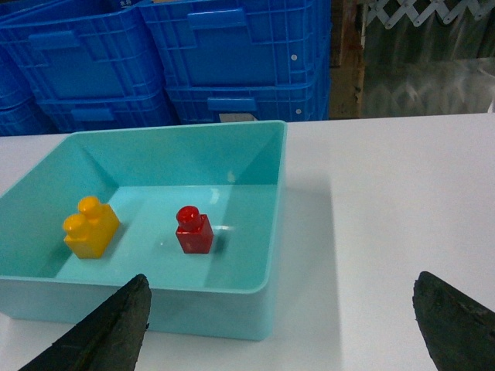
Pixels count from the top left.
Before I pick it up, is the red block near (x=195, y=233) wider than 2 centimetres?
Yes
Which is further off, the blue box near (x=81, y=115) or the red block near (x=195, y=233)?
The blue box
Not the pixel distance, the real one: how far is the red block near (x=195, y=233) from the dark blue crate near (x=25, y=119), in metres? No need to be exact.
0.66 metres
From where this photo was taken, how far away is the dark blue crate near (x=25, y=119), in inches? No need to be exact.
29 inches
